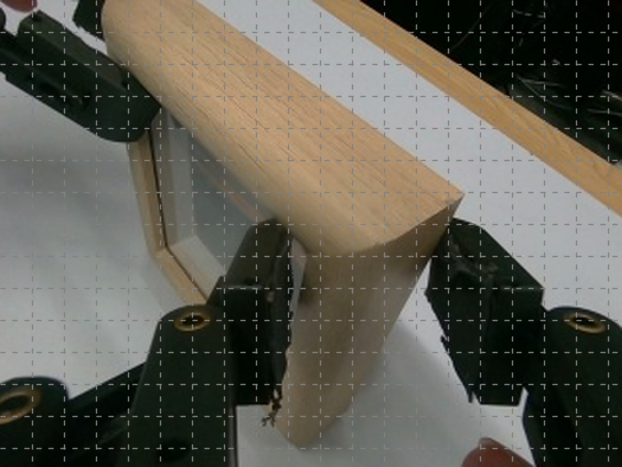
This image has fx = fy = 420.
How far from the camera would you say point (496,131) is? 13.3 inches
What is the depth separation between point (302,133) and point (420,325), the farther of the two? 4.9 inches
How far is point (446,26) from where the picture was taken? 51.3 inches
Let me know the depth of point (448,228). 3.7 inches
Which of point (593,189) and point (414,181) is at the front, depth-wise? Point (414,181)
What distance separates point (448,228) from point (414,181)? 0.7 inches
